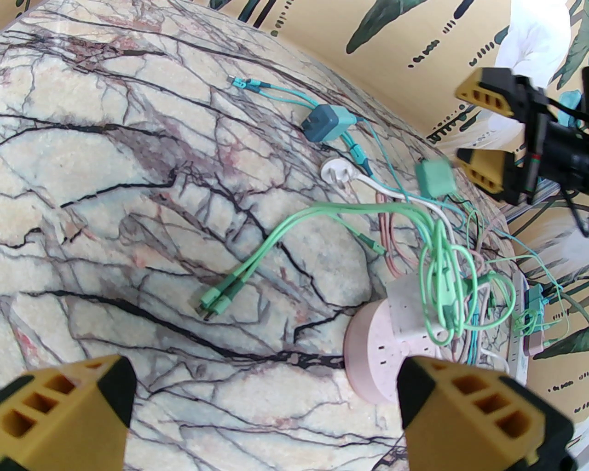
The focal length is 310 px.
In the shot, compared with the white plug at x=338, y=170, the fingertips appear lower.
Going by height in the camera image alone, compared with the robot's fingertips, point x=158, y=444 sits lower.
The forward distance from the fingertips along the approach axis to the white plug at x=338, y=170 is 22.6 cm.
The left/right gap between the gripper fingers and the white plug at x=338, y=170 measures 8.4 cm to the right.
